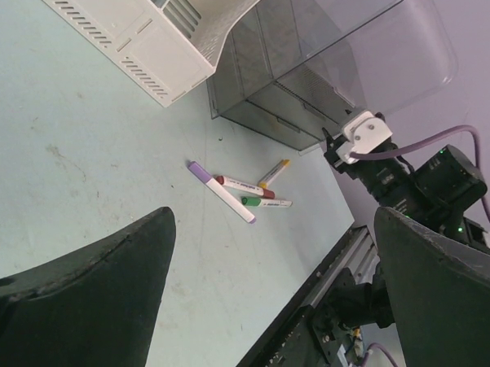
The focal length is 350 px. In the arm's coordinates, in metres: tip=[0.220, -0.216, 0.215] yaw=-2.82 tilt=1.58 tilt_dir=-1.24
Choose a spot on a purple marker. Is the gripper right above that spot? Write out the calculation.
Purple marker: at (196, 169)
Going straight down, the gripper lands at: (42, 314)
Error right in the image ≈ 0.101 m
Error up in the image ≈ 0.201 m
Image right, in the arm's axes = (cos(yaw), sin(yaw)) = (cos(-2.82), sin(-2.82)) = (-0.949, -0.316)
Image up, in the arm's axes = (-sin(yaw), cos(yaw)) = (0.316, -0.949)
Move = error right × image right + error up × image up = 0.101 × (-0.949, -0.316) + 0.201 × (0.316, -0.949) = (-0.032, -0.223) m
Goal = tip + move = (0.220, -0.216) + (-0.032, -0.223) = (0.188, -0.439) m
Length of the move = √((-0.032)² + (-0.223)²) = 0.225 m
Lined up (within 0.02 m)? 0.225 ≥ 0.02, so no
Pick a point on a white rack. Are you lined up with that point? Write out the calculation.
White rack: at (158, 20)
Going straight down, the gripper lands at: (42, 314)
Error right in the image ≈ -0.037 m (measured in the arm's xy plane; from this camera angle, the point appears right of the landing spot)
Error up in the image ≈ 0.269 m
Image right, in the arm's axes = (cos(yaw), sin(yaw)) = (cos(-2.82), sin(-2.82)) = (-0.949, -0.316)
Image up, in the arm's axes = (-sin(yaw), cos(yaw)) = (0.316, -0.949)
Move = error right × image right + error up × image up = -0.037 × (-0.949, -0.316) + 0.269 × (0.316, -0.949) = (0.120, -0.244) m
Goal = tip + move = (0.220, -0.216) + (0.120, -0.244) = (0.340, -0.460) m
Length of the move = √(0.120² + (-0.244)²) = 0.272 m
Lined up (within 0.02 m)? 0.272 ≥ 0.02, so no
